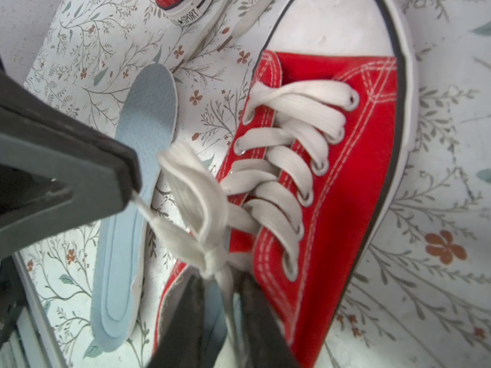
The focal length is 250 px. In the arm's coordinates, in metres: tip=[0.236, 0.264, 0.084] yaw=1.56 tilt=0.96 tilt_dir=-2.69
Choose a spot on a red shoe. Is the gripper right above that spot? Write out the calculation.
Red shoe: at (310, 177)
Spot straight below the gripper: (223, 290)
Gap right in the picture ≈ 0.034 m
Gap up in the picture ≈ 0.041 m
Picture right, in the arm's axes = (cos(yaw), sin(yaw)) = (cos(1.56), sin(1.56)) = (0.011, 1.000)
Picture up, in the arm's axes = (-sin(yaw), cos(yaw)) = (-1.000, 0.011)
Move = gap right × picture right + gap up × picture up = 0.034 × (0.011, 1.000) + 0.041 × (-1.000, 0.011) = (-0.041, 0.034) m
New position = tip + move = (0.236, 0.264) + (-0.041, 0.034) = (0.195, 0.298) m
Length of the move = √((-0.041)² + 0.034²) = 0.053 m
Lined up (within 0.02 m)? 0.053 ≥ 0.02, so no
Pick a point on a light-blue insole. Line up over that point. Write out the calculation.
Light-blue insole: at (147, 118)
Spot straight below the gripper: (223, 290)
Gap right in the picture ≈ -0.126 m
Gap up in the picture ≈ 0.128 m
Picture right, in the arm's axes = (cos(yaw), sin(yaw)) = (cos(1.56), sin(1.56)) = (0.011, 1.000)
Picture up, in the arm's axes = (-sin(yaw), cos(yaw)) = (-1.000, 0.011)
Move = gap right × picture right + gap up × picture up = -0.126 × (0.011, 1.000) + 0.128 × (-1.000, 0.011) = (-0.129, -0.125) m
New position = tip + move = (0.236, 0.264) + (-0.129, -0.125) = (0.107, 0.139) m
Length of the move = √((-0.129)² + (-0.125)²) = 0.180 m
Lined up to begin with (within 0.02 m)? 0.180 ≥ 0.02, so no
